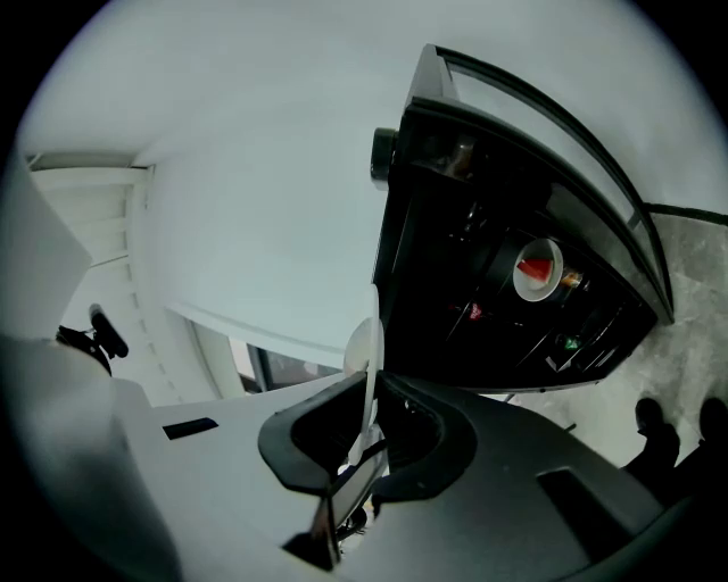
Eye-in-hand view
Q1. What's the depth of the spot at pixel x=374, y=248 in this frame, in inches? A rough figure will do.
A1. It's roughly 23 in from the lens.

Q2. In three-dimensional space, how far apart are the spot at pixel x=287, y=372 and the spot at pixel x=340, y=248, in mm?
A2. Looks like 1311 mm.

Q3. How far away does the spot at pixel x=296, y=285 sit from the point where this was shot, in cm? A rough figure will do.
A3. About 67 cm.

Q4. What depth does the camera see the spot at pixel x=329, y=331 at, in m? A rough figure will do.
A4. 0.74 m from the camera.

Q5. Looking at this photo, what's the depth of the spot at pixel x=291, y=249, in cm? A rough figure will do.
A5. Looks like 62 cm.

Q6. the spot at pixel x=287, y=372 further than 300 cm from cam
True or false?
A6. false

